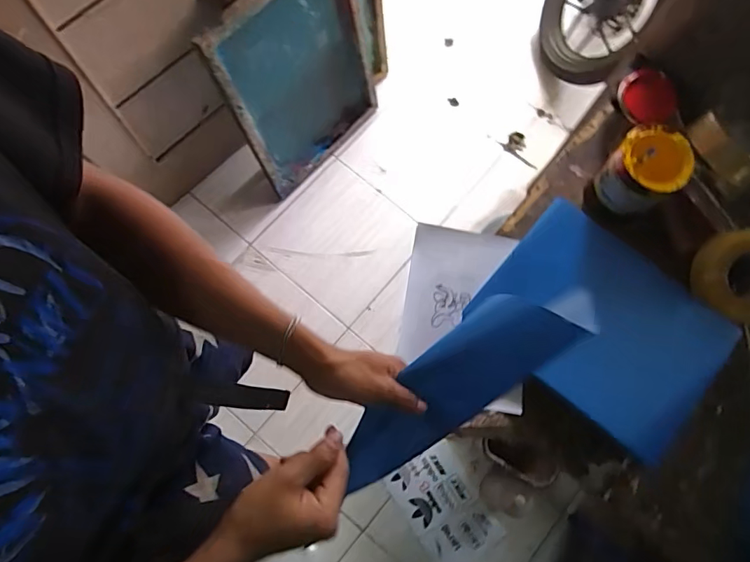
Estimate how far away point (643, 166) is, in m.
0.732
